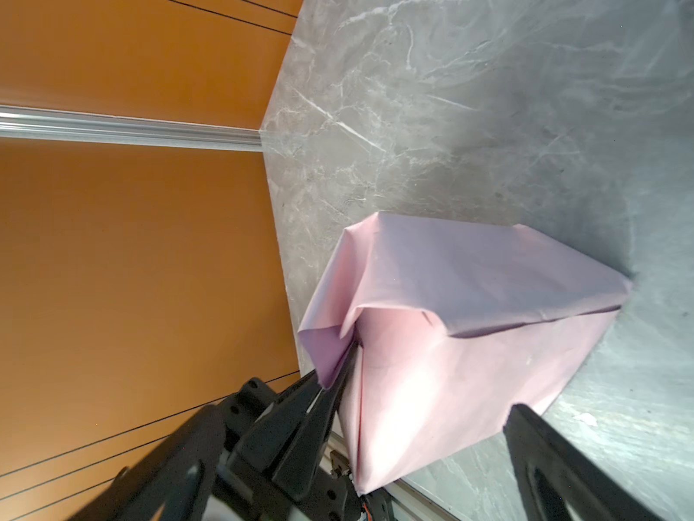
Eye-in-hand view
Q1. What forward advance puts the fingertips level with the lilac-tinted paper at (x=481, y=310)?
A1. 3.7 cm

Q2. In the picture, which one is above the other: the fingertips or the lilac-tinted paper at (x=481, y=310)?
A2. the lilac-tinted paper at (x=481, y=310)

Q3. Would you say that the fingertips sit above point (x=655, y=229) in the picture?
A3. no

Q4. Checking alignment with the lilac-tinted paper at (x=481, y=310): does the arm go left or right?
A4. right

